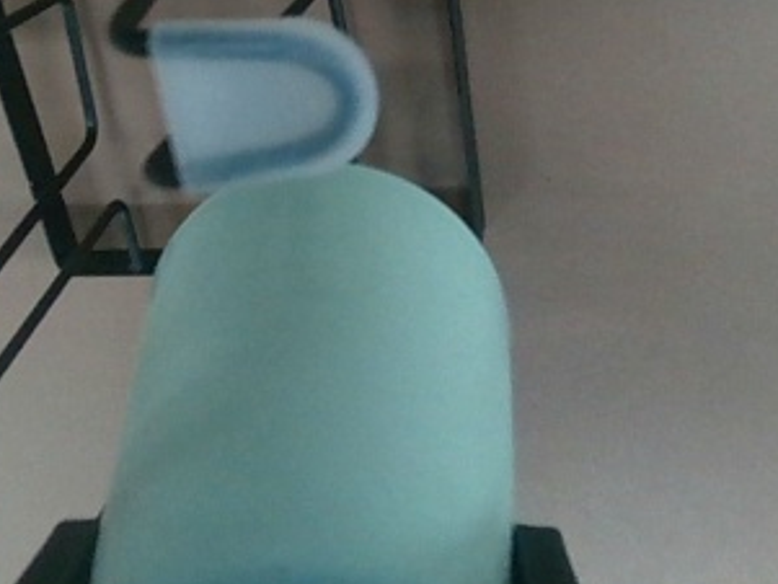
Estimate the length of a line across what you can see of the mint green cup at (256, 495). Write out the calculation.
Actual size ≈ 5.7 cm
Endpoints: (112, 493), (510, 499)
Apparent size = √((510 - 112)² + (499 - 493)²) = 398 px
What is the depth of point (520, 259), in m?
0.297
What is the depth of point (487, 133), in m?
0.278
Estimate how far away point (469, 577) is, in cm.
12.7
